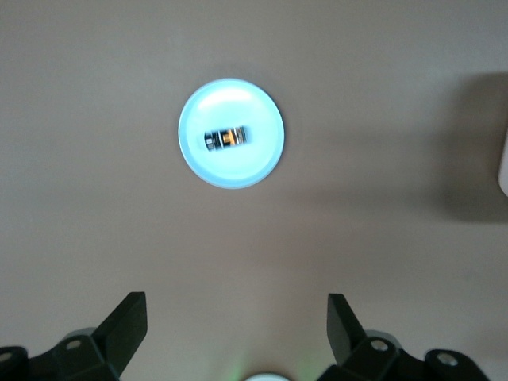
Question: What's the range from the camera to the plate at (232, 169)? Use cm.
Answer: Approx. 56.6 cm.

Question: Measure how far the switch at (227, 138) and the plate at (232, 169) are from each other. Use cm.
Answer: Approx. 6.7 cm.

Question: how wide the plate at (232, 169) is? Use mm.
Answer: Approx. 187 mm.

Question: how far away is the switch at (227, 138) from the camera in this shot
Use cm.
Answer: Approx. 51.9 cm.

